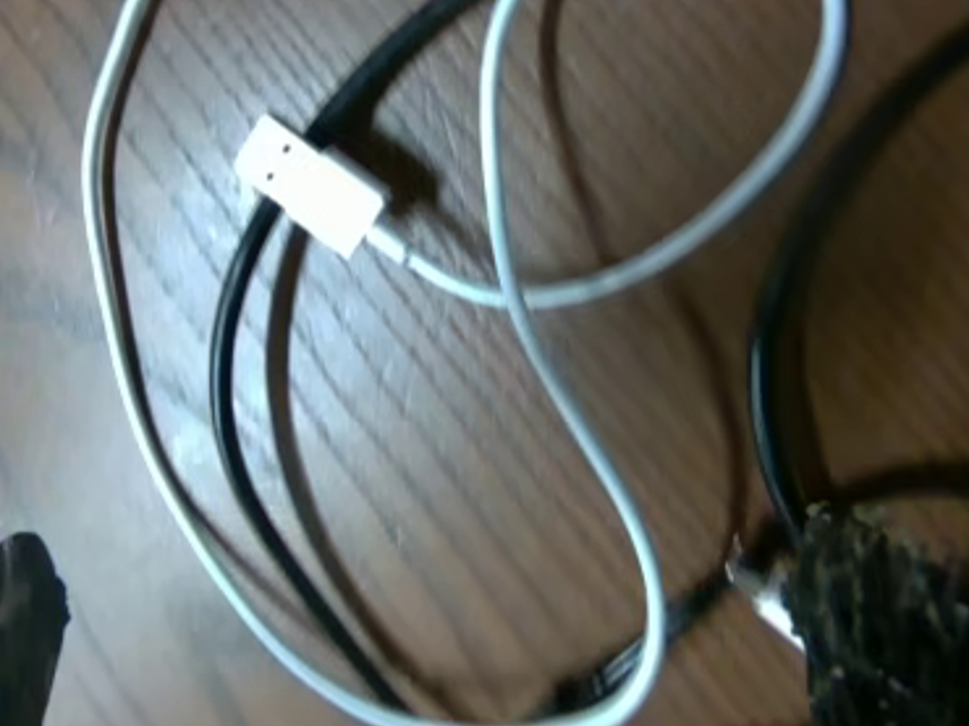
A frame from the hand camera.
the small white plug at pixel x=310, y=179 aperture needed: 13 millimeters
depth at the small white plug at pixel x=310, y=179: 148 millimeters
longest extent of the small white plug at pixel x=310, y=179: 27 millimeters
